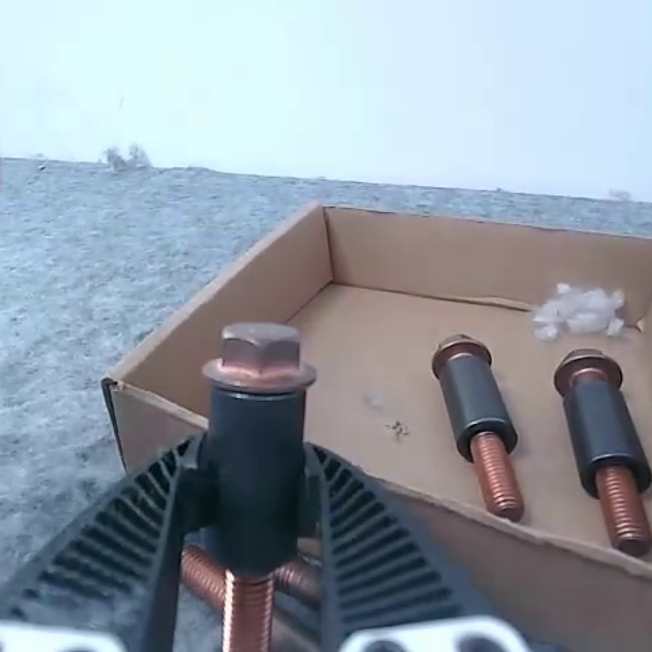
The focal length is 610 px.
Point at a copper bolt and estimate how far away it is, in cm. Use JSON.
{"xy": [260, 351], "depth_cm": 10.7}
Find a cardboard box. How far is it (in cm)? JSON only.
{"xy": [480, 265], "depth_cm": 26.8}
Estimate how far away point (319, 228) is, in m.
0.285
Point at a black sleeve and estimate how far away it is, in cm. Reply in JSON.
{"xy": [251, 455], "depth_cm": 10.9}
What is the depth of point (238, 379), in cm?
10.6
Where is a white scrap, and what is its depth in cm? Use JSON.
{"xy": [582, 309], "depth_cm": 24.4}
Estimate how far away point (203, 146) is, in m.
0.489
